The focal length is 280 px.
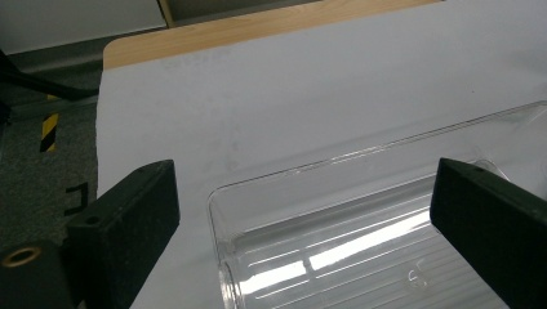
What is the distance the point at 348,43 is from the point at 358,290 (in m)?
0.299

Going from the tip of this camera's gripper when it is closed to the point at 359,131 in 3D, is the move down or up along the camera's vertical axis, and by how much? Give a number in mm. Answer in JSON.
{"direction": "up", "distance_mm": 31}

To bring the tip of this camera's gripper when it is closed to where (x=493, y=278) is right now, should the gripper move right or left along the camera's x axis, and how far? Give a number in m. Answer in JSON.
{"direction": "right", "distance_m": 0.048}

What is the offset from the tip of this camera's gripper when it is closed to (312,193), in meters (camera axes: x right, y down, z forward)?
(0.025, 0.027, 0.134)

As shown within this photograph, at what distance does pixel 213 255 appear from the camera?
21.8cm

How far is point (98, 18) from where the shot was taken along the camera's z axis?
118.9 centimetres

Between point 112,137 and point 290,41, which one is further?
point 290,41

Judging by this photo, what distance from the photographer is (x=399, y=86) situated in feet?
1.058

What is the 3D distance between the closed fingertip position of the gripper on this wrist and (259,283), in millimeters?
129

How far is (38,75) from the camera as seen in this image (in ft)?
3.944

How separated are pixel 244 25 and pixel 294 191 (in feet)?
0.968

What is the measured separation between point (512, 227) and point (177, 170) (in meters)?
0.245

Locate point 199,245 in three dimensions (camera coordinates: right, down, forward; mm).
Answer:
(-60, 73, 223)

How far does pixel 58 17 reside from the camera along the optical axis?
1.129 metres

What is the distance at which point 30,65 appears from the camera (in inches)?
47.59

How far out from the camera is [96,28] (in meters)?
1.217

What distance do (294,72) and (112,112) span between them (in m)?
0.210

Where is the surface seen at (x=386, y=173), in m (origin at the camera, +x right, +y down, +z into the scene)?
(0.104, 0.017, 0.259)

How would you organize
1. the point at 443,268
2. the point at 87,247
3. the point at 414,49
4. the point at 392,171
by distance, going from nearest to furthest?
the point at 87,247 → the point at 443,268 → the point at 392,171 → the point at 414,49

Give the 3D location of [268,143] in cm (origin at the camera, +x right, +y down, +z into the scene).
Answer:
(-0.5, -1.1, 27.9)

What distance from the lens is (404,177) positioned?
25.6 centimetres

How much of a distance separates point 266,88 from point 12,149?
1.126m

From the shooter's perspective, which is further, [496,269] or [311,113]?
[311,113]

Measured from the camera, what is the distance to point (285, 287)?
0.672 ft

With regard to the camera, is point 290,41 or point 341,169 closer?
point 341,169

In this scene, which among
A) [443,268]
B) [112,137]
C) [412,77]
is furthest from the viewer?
[412,77]

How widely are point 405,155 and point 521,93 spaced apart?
0.177 meters
